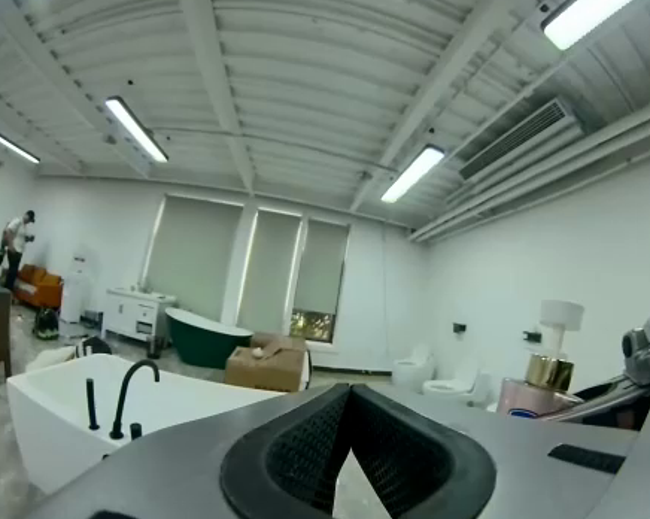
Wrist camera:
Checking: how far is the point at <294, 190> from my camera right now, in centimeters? The depth is 347.2 cm.
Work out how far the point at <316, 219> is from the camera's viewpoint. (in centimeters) 383.0 cm or so.
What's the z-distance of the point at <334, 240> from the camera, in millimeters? Roughly 3801 mm from the viewpoint.
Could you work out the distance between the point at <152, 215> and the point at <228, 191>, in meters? They're about 1.434 m apart.
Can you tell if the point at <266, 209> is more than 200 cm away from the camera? Yes.
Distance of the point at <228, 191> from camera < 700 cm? Yes.
